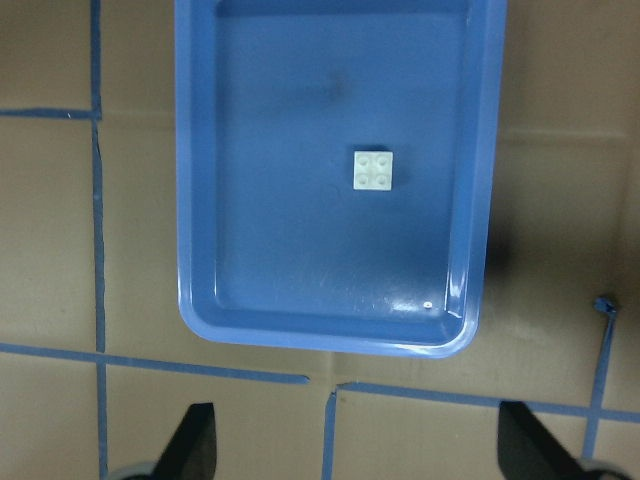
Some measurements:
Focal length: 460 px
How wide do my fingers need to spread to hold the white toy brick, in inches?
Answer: 1.2 inches
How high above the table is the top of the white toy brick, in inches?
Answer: 0.9 inches
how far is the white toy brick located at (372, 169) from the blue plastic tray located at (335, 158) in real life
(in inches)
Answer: 1.6 inches
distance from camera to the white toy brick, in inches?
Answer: 15.5 inches
